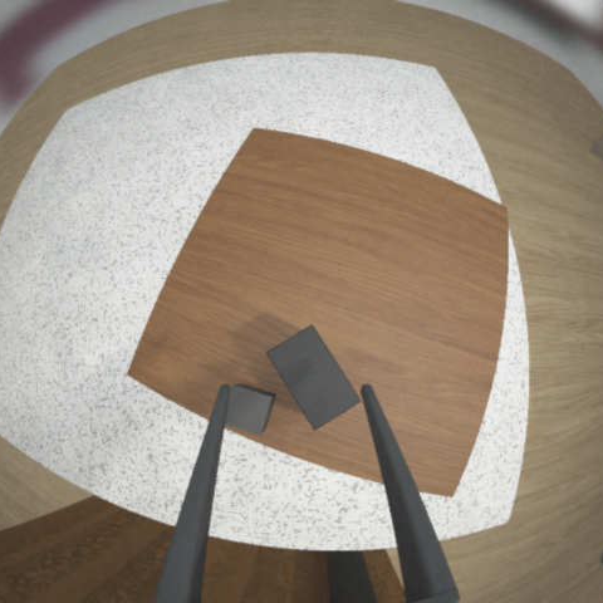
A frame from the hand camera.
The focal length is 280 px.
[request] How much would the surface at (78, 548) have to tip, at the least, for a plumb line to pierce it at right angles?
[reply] About 90°
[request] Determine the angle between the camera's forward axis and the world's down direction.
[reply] About 15°
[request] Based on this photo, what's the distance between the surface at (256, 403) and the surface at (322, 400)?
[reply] About 2 inches
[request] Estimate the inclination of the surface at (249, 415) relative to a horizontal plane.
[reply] About 0°
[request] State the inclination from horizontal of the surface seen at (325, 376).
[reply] About 0°
